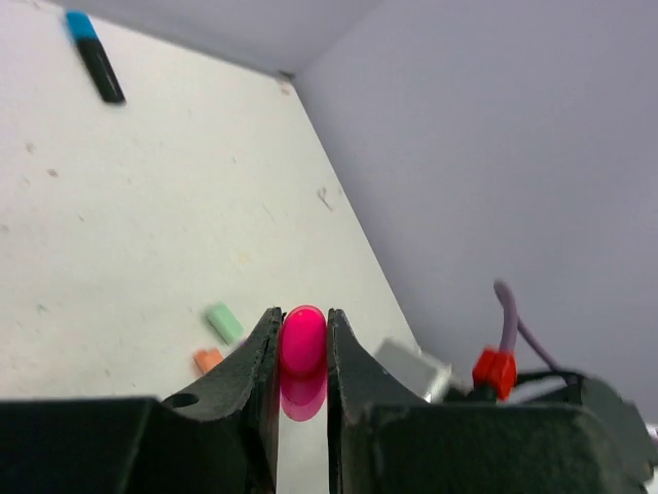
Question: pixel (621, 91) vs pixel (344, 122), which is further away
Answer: Pixel (344, 122).

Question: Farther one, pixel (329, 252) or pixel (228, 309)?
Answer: Pixel (329, 252).

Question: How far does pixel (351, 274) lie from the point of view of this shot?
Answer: 696 mm.

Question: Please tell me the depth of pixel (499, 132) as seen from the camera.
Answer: 707 mm.

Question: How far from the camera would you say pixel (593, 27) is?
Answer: 619 mm.

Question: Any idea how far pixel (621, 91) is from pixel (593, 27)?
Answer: 109 mm.

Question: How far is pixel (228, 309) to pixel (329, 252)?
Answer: 273 mm.

